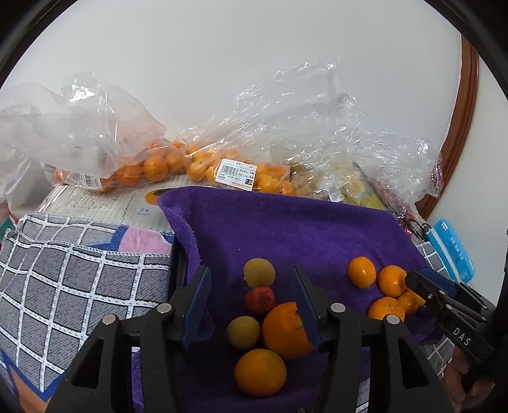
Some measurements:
**Question:** Determine the physical width of the red fruit located at (259,300). Use a full sentence.
**Answer:** Measured across, the red fruit located at (259,300) comes to 0.9 inches.

**Question:** closer one? the yellow-green fruit located at (259,273) / the purple towel
Use a full sentence.
**Answer:** When the yellow-green fruit located at (259,273) and the purple towel are compared by distance to the camera, the closer is the yellow-green fruit.

**Question:** camera to the red fruit located at (259,300) distance pls
Use a full sentence.
**Answer:** The estimated depth of the red fruit located at (259,300) from the camera is 5.5 inches.

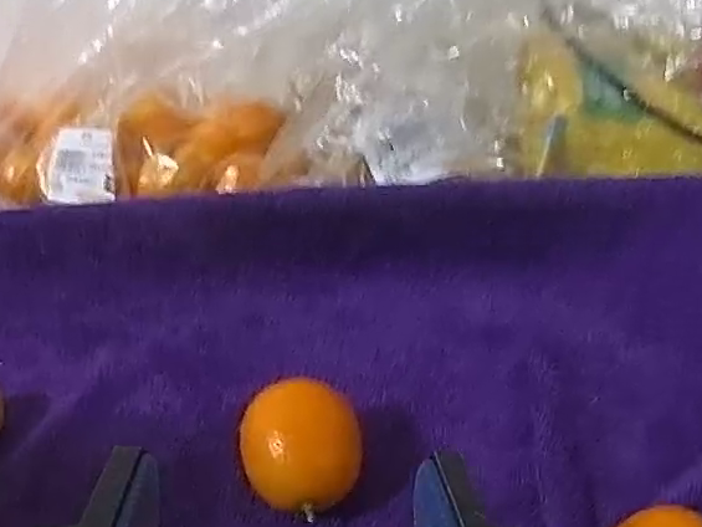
**Question:** Determine the physical width of the smaller orange. Use a full sentence.
**Answer:** Measured across, the smaller orange comes to 1.3 inches.

**Question:** closer one? the smaller orange / the purple towel
Use a full sentence.
**Answer:** When the smaller orange and the purple towel are compared by distance to the camera, the closer is the smaller orange.

